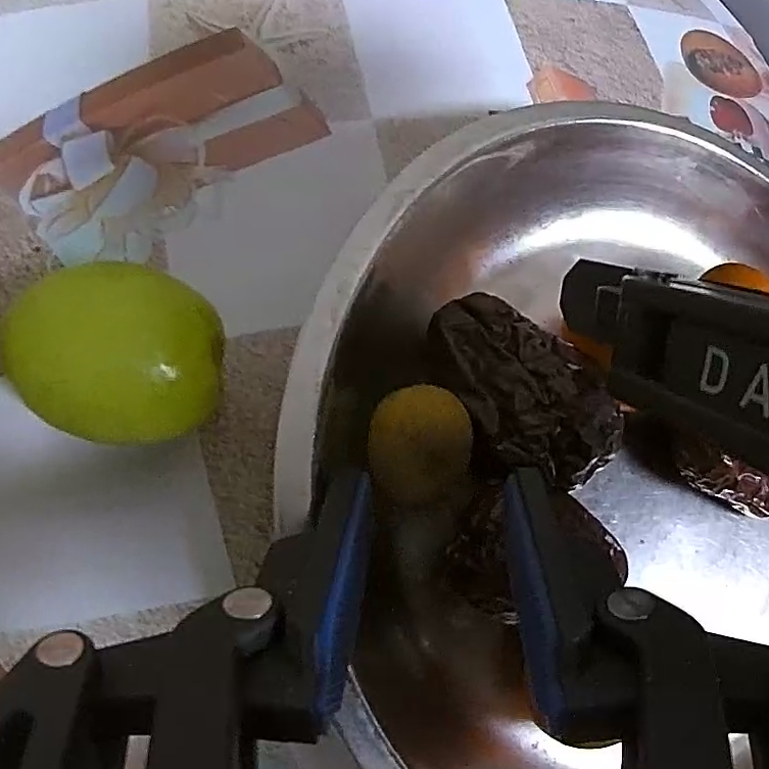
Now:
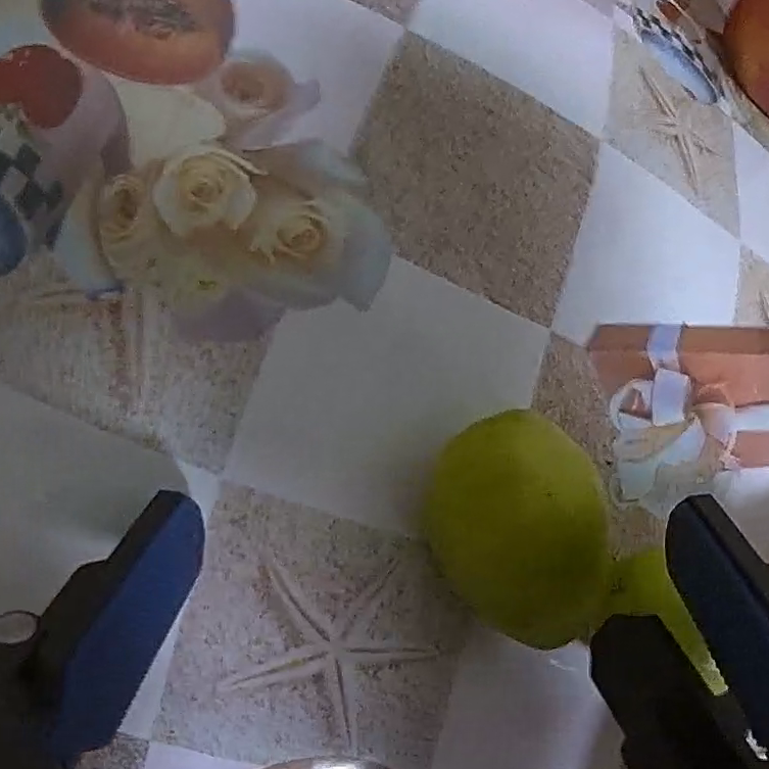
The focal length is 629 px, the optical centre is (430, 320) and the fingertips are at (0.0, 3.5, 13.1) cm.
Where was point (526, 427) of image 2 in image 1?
out of view
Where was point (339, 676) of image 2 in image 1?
out of view
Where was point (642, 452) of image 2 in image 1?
[75, 220]
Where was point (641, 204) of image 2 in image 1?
[15, 38]
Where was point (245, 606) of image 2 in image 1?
out of view
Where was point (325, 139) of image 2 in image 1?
out of view
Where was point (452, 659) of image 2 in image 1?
out of view
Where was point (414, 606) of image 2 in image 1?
out of view
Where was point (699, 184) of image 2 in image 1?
out of view
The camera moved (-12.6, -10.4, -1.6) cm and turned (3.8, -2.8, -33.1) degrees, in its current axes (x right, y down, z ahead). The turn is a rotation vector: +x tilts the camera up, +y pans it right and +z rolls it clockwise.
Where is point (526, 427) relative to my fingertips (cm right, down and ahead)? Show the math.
In image 1: out of view, so can't triangulate
Depth by eye: about 12.6 cm
Right of the camera = (x - centre x) * depth / focal length = (526 - 430) * 12.6 / 629 = 1.9 cm
Down from the camera = (y - centre y) * depth / focal length = (427 - 320) * 12.6 / 629 = 2.1 cm
From the fingertips = (right, down, depth) - fingertips = (1.9, 2.1, 12.6) - (0.0, 3.5, 13.1) = (1.9, -1.4, -0.5) cm
Between the fingers? maybe
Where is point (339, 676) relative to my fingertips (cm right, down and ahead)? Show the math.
In image 1: out of view, so can't triangulate
Depth by eye: about 12.5 cm
Right of the camera: about -2.1 cm
Down from the camera: about 8.1 cm
From the fingertips = (right, down, depth) - fingertips = (-2.1, 8.1, 12.5) - (0.0, 3.5, 13.1) = (-2.1, 4.6, -0.6) cm
Between the fingers? no
